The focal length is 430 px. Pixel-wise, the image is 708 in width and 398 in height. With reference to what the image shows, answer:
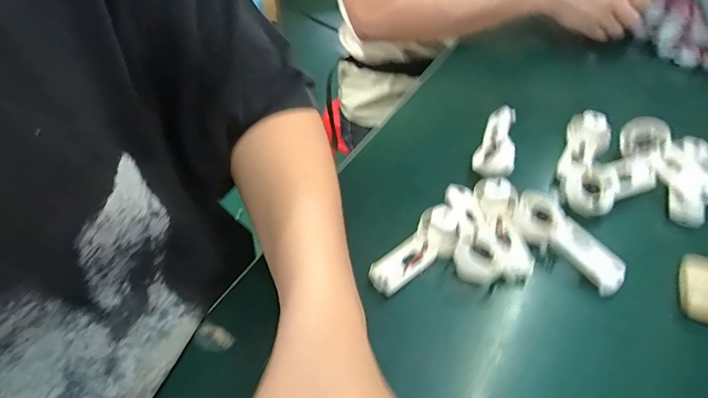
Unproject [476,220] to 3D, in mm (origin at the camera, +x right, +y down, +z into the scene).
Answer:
(101, 18, 352)

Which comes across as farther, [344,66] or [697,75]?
[344,66]

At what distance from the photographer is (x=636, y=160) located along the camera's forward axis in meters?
0.397

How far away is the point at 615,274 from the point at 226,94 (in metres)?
0.314

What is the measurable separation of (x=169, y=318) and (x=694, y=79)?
0.629 m

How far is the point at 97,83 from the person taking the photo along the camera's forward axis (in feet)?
0.671

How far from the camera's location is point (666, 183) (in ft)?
1.255

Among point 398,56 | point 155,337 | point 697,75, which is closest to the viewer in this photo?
point 155,337

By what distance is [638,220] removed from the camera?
371 millimetres

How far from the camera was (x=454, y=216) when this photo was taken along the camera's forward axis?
0.350 meters

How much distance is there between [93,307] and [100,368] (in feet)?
0.124

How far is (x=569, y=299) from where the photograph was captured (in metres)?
0.365

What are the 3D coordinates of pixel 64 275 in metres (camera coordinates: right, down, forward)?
(-0.148, 0.039, 0.220)

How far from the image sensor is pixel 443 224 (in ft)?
1.143

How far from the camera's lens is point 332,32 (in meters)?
0.804

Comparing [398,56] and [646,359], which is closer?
[646,359]

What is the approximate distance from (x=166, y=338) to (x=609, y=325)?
13.51 inches

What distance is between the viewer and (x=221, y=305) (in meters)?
0.331

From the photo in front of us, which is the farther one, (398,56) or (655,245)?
(398,56)

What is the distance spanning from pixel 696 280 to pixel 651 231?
6.1 cm

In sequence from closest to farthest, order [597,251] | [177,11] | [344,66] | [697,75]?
[177,11] → [597,251] → [697,75] → [344,66]

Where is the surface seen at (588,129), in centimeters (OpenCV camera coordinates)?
(23.3, -6.9, 42.7)
